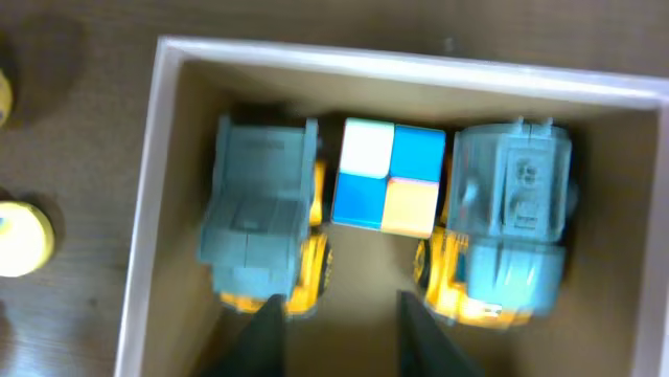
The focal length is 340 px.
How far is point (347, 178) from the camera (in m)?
0.171
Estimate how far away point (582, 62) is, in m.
0.215
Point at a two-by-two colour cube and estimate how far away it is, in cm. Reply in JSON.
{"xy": [389, 176], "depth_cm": 16.9}
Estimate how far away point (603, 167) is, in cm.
14.3
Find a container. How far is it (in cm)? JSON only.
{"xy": [600, 336], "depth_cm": 13.5}
